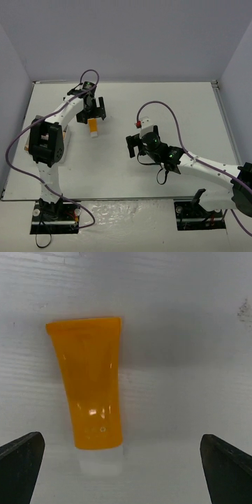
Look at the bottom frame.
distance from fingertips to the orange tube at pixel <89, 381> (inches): 2
